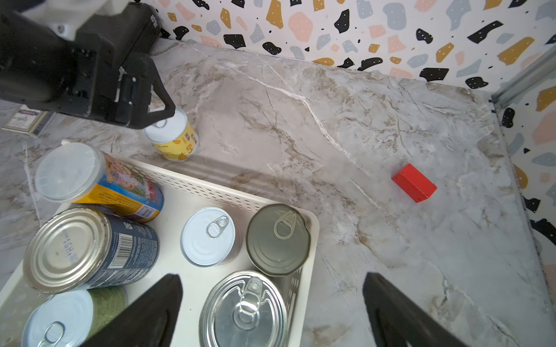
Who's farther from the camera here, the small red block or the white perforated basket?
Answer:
The small red block.
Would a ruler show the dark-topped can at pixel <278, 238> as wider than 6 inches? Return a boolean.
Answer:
False
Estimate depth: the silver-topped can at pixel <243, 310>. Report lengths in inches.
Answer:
Around 8 inches.
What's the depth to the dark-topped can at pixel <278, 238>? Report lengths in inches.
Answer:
Around 9 inches.
